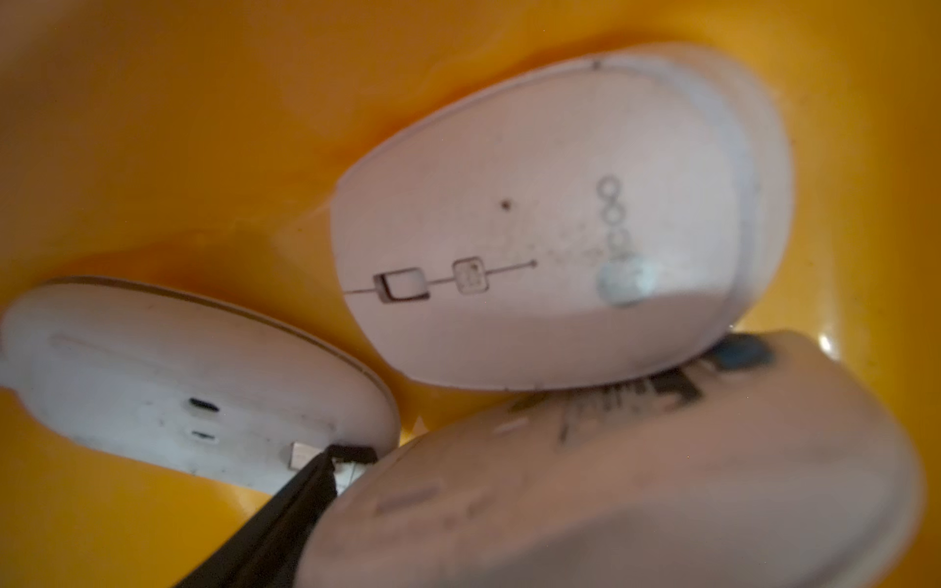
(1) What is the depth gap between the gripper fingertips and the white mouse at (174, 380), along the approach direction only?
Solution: 0.3 inches
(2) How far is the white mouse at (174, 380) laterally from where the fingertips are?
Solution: Left by 3.2 inches
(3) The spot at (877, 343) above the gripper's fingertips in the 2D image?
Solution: Yes
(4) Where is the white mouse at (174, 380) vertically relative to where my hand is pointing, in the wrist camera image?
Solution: Up by 1.0 inches
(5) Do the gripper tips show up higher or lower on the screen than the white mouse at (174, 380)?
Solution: Lower
